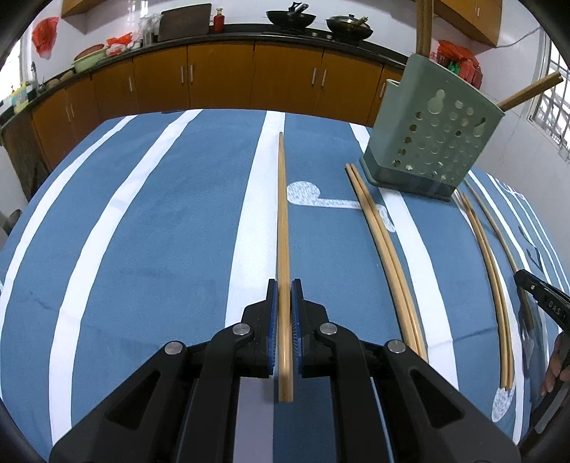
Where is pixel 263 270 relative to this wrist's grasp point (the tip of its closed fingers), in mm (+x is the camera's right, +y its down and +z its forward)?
(-13, -10, 7)

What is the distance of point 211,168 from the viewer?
0.20 m

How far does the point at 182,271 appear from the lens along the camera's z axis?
12.9 centimetres

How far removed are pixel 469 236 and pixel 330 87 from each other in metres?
1.23

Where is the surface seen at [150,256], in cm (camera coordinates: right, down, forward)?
(-9.2, 1.8, 13.1)

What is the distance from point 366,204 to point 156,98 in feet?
4.70

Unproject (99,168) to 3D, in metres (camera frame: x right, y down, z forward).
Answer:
(-0.219, -0.075, 0.185)

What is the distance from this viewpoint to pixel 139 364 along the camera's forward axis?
0.283ft

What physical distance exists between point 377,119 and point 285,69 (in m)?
1.11

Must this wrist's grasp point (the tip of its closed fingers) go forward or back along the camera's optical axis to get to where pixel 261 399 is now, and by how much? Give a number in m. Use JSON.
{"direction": "back", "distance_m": 0.042}

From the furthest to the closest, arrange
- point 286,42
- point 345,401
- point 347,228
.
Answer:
point 286,42, point 347,228, point 345,401

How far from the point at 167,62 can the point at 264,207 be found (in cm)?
132.5

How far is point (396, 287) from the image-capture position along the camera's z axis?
0.439 feet

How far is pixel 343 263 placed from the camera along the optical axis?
0.486ft

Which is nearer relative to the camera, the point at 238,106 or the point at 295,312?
the point at 295,312

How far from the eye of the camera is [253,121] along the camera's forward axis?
0.27 meters

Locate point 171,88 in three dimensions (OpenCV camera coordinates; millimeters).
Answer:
(-674, -850, 979)

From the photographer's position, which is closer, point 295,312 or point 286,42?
point 295,312

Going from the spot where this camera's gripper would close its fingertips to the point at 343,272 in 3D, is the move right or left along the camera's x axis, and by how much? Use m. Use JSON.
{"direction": "right", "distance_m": 0.040}

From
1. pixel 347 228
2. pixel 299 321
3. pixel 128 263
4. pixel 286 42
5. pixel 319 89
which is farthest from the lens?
pixel 319 89

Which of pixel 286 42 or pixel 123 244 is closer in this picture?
pixel 123 244

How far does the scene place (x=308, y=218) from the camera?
0.561ft

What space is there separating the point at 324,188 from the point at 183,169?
5.36 inches

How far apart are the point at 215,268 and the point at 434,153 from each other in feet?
0.74

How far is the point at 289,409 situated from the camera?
0.281 feet

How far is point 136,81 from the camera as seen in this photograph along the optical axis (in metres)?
0.88

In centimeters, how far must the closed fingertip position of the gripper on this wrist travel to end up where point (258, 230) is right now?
4.8
